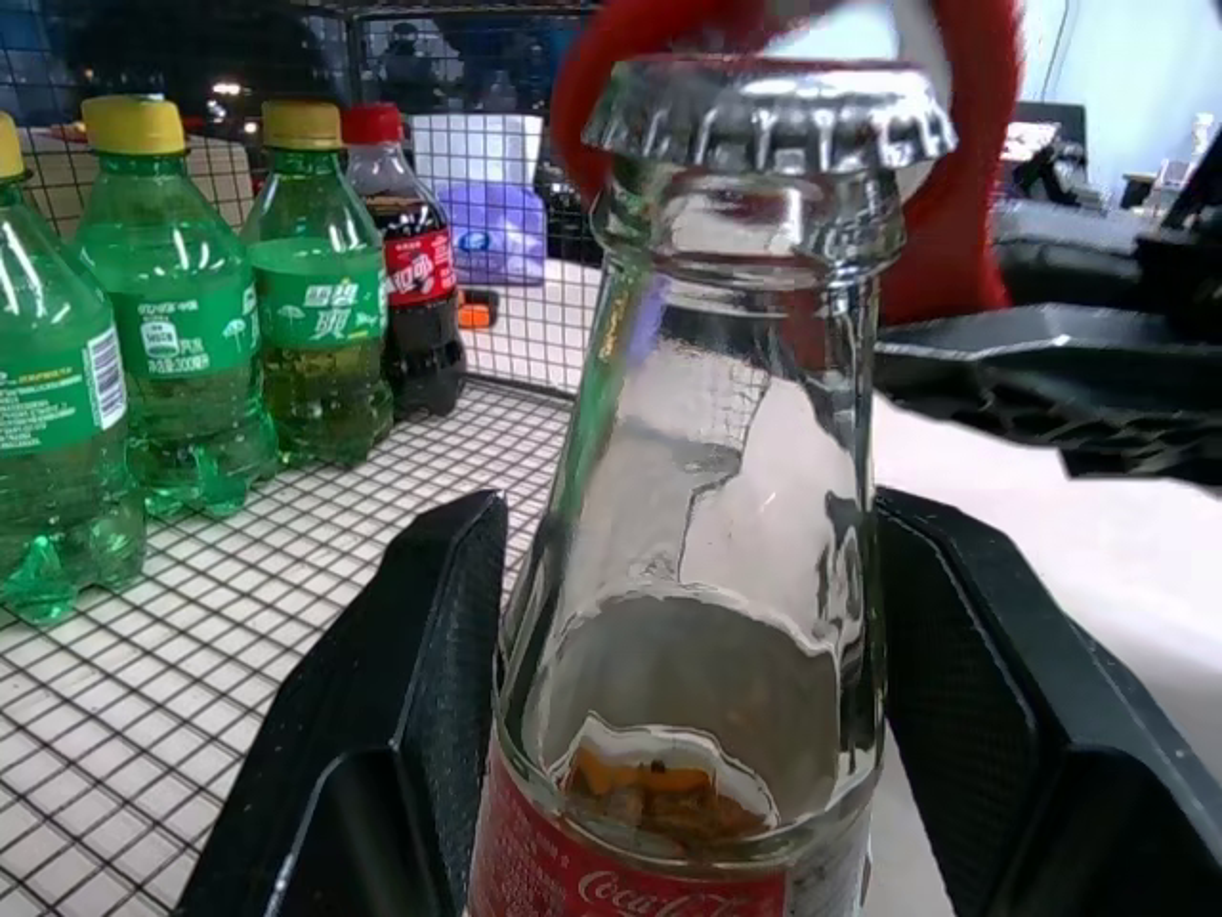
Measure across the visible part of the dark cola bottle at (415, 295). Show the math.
Actual span ≈ 16.1 cm
Opposite edges: (380, 103), (438, 415)
Span in pixels = sqrt((438 - 380)^2 + (415 - 103)^2) = 317 px
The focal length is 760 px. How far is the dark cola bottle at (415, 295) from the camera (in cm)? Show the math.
Distance from the camera = focal length * actual span / span in pixels = 760 * 16.1 / 317 = 38.6 cm
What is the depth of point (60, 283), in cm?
23.2
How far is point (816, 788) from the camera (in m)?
0.08
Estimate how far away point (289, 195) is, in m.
0.32
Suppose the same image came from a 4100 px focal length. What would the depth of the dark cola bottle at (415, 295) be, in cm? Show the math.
Distance from the camera = focal length * actual span / span in pixels = 4100 * 16.1 / 317 = 208.2 cm
